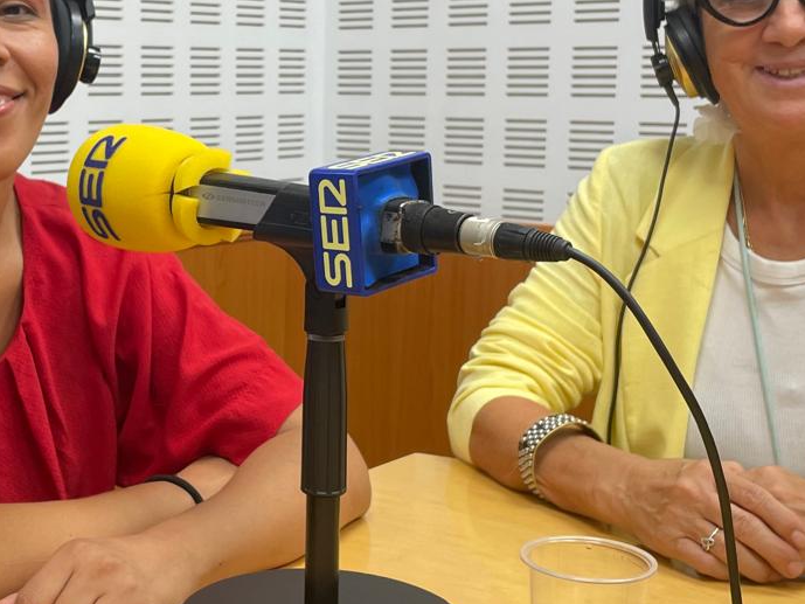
Question: Camera-wise, the headphone cable at (639, 263) or the spot at pixel (722, 533), which is closer?
Answer: spot at pixel (722, 533)

Question: Is it more than 0.6 meters from the camera to the spot at pixel (797, 43)? (Y/N)
Answer: Y.

Question: the depth at the spot at pixel (627, 383)? Use metres. A rough figure will do.
Answer: 1.21

Question: Guess how far the spot at pixel (26, 60) is from the lens. Use metres. A rough figure will do.
Answer: 1.06

Question: How long would a straight line from the spot at pixel (797, 43) to the headphone cable at (639, 263) be? Use metres. A rough figure will do.
Answer: 0.19

Question: How far off is the spot at pixel (26, 60) from the spot at pixel (722, 533)? Use metres. A rough figure will do.
Answer: 0.49

